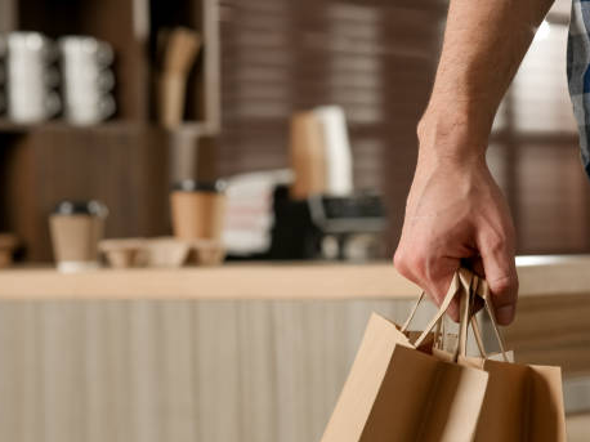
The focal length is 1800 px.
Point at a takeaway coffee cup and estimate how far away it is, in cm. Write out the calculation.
Position in the image: (76, 233)
Endpoints: (71, 271), (84, 201)
Apparent size = sqrt((84 - 71)^2 + (271 - 201)^2) = 71 px
Real size ≈ 11.1 cm
Distance = focal length * real size / apparent size = 1800 * 11.1 / 71 = 281.4 cm
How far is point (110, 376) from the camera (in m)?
2.357
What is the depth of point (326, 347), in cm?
215.8
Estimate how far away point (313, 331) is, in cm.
216.9
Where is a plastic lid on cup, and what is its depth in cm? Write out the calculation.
Position in the image: (81, 208)
Endpoints: (54, 208), (108, 210)
Apparent size = sqrt((108 - 54)^2 + (210 - 208)^2) = 54 px
Real size ≈ 8.6 cm
Distance = focal length * real size / apparent size = 1800 * 8.6 / 54 = 286.7 cm
